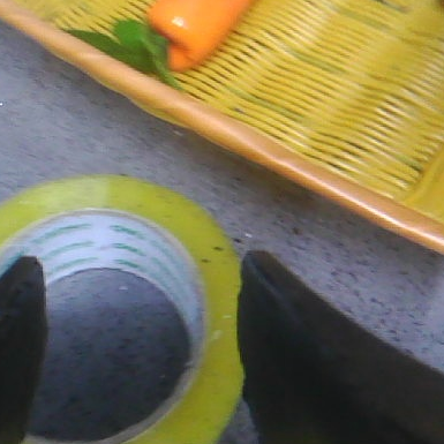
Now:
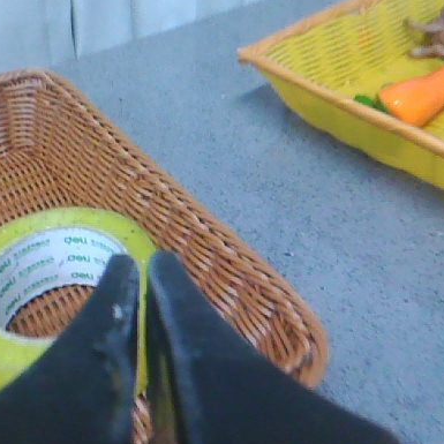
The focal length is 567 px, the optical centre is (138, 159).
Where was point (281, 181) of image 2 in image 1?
[21, 177]
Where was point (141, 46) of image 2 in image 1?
out of view
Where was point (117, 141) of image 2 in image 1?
out of view
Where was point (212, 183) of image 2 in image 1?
out of view
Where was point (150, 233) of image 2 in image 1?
out of view
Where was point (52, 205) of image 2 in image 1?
out of view
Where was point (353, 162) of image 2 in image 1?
[129, 119]
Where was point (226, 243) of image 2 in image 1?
out of view
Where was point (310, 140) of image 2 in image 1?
[68, 85]
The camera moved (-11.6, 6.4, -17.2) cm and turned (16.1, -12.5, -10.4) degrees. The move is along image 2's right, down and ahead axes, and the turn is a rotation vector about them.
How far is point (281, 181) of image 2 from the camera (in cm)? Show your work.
Match in image 1: (21, 177)
Lens distortion: small
With the camera's turn undone = (21, 177) rotated by (-16.1, 12.5, 10.4) degrees = (128, 329)
Parallax in x = 128 - 281 = -153 px
Pixels from centre = 128 - 138 = -10 px
Depth = (focal length * move right - pixels from centre * move ahead) / parallax = (567 * (-11.6) - (-10) * (-17.2)) / (-153) = (-6577.2 - 172) / (-153) = -6749.2 / (-153) = 44.1 cm
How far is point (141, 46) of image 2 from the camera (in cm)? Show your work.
Match in image 1: out of view, so can't triangulate
Depth ~ 65.5 cm
